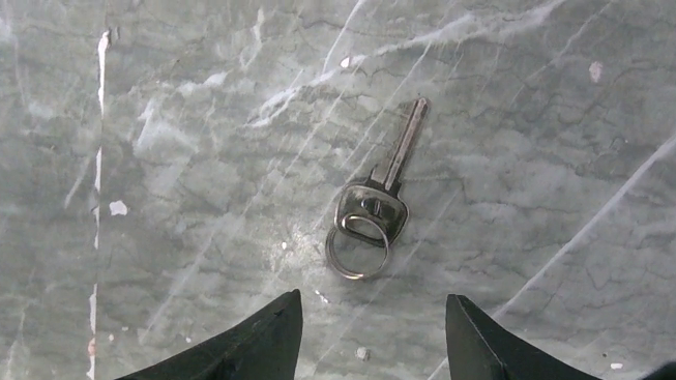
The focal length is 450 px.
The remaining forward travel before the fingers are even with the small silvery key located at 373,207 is 32 millimeters.
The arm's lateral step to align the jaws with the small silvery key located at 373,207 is 1 millimeter to the left.
